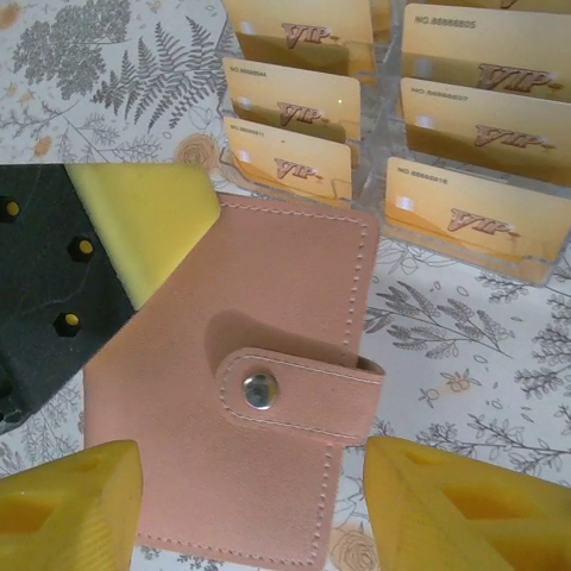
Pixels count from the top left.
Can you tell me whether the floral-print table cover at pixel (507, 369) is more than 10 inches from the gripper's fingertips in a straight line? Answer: nope
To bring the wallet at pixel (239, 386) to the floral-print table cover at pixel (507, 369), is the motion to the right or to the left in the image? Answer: right
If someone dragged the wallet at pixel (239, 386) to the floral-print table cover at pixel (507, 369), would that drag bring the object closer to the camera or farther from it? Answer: farther
